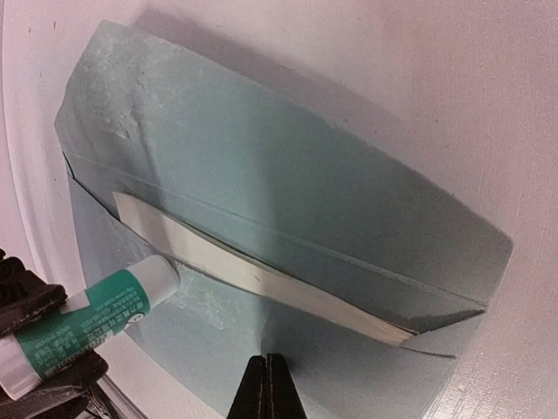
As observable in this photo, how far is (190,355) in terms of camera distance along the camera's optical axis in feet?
0.433

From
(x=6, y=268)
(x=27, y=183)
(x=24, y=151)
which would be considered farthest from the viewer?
(x=27, y=183)

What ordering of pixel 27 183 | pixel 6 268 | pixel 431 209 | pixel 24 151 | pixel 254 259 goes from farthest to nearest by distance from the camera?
pixel 27 183
pixel 24 151
pixel 6 268
pixel 254 259
pixel 431 209

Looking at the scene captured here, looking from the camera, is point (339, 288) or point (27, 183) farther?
point (27, 183)

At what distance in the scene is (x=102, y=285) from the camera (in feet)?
0.305

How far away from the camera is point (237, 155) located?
78mm

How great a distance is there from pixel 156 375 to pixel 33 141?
24.1 centimetres

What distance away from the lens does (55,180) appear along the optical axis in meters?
0.200

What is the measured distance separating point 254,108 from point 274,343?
70 millimetres

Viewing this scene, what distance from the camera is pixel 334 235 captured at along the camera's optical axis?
0.219ft

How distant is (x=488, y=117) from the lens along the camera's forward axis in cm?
4.5

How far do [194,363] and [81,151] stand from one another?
0.127 meters

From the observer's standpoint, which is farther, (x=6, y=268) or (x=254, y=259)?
(x=6, y=268)

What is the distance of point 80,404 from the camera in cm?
12.7

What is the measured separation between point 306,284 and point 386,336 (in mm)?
24

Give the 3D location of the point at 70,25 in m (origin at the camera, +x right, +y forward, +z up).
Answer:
(-0.119, 0.129, 0.106)

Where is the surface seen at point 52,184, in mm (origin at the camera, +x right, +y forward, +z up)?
(-185, 209, 21)

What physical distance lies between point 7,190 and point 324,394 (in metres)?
0.587

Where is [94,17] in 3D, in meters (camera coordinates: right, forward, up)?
(-0.087, 0.110, 0.091)

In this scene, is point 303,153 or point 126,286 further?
point 126,286

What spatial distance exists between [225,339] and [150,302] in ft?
0.101

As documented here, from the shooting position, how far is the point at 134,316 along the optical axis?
0.315 feet

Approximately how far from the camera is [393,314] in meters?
0.065
